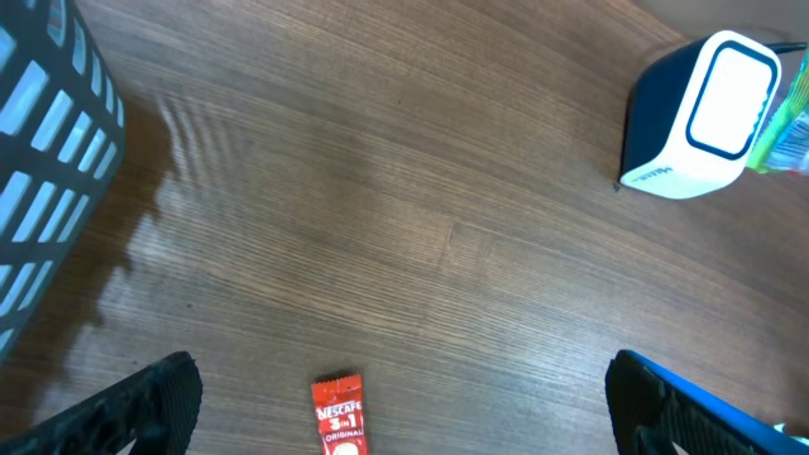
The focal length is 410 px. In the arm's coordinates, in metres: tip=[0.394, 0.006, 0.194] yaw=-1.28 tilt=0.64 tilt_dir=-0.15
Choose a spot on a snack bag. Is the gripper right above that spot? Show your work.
Snack bag: at (338, 393)
Going straight down, the gripper lands at: (316, 307)
Gap right in the image ≈ 0.016 m
Gap up in the image ≈ -0.058 m
Image right, in the arm's axes = (cos(yaw), sin(yaw)) = (cos(-1.28), sin(-1.28)) = (0.287, -0.958)
Image up, in the arm's axes = (-sin(yaw), cos(yaw)) = (0.958, 0.287)
Move = gap right × image right + gap up × image up = 0.016 × (0.287, -0.958) + (-0.058) × (0.958, 0.287) = (-0.051, -0.032) m
Target = tip + move = (0.394, 0.006) + (-0.051, -0.032) = (0.343, -0.026) m
Length of the move = √((-0.051)² + (-0.032)²) = 0.060 m
Lined up (within 0.02 m)? 0.060 ≥ 0.02, so no
